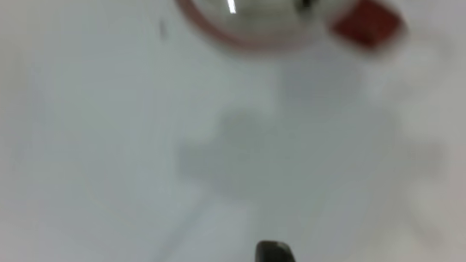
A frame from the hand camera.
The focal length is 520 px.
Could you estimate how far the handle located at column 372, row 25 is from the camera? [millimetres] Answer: around 276 millimetres
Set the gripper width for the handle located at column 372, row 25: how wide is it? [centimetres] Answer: around 2.7 centimetres
